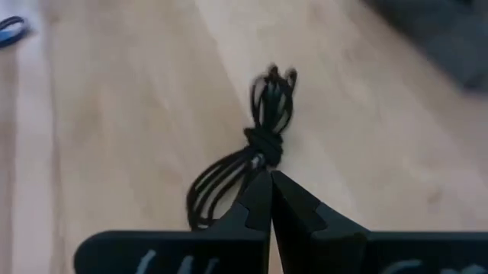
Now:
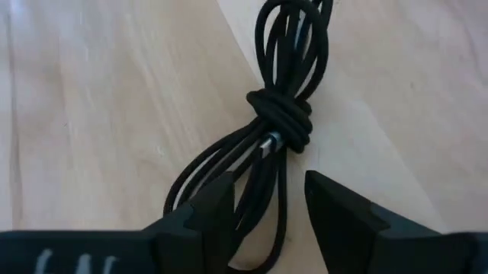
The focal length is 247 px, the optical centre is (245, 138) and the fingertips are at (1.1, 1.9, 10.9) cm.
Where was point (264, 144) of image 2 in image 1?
[254, 160]
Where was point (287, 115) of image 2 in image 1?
[268, 144]
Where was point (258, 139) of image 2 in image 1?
[249, 158]
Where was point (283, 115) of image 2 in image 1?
[266, 144]
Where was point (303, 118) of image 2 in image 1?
[278, 145]
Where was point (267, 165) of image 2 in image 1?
[254, 173]
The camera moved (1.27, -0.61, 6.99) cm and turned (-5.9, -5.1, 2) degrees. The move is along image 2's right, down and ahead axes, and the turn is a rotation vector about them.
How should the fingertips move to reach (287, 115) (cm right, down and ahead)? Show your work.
Same point in image 1: (268, 144)
Lens distortion: small
With the camera's turn undone = (268, 144) rotated by (5.9, 5.1, -2) degrees = (290, 117)
Parallax in x = 290 − 287 = 3 px, too small to triangulate
Depth by eye ≈ 11.2 cm
Right of the camera = (x − centre x) × depth / focal length = (287 − 245) × 11.2 / 247 = 1.9 cm
Down from the camera = (y − centre y) × depth / focal length = (115 − 138) × 11.2 / 247 = -1.0 cm
Offset = (right, down, depth) − fingertips = (1.9, -1.0, 11.2) − (1.1, 1.9, 10.9) = (0.8, -2.9, 0.3) cm
Is that point where the fingertips would close? no
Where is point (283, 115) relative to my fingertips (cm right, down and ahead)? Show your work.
Same point in image 1: (266, 144)
Lens distortion: small
With the camera's turn undone = (266, 144) rotated by (5.9, 5.1, -2) degrees = (288, 117)
Parallax in x = 288 − 283 = 5 px, too small to triangulate
Depth by eye ≈ 11.2 cm
Right of the camera = (x − centre x) × depth / focal length = (283 − 245) × 11.2 / 247 = 1.7 cm
Down from the camera = (y − centre y) × depth / focal length = (115 − 138) × 11.2 / 247 = -1.0 cm
Offset = (right, down, depth) − fingertips = (1.7, -1.0, 11.2) − (1.1, 1.9, 10.9) = (0.6, -2.9, 0.3) cm
Is that point where the fingertips would close? no
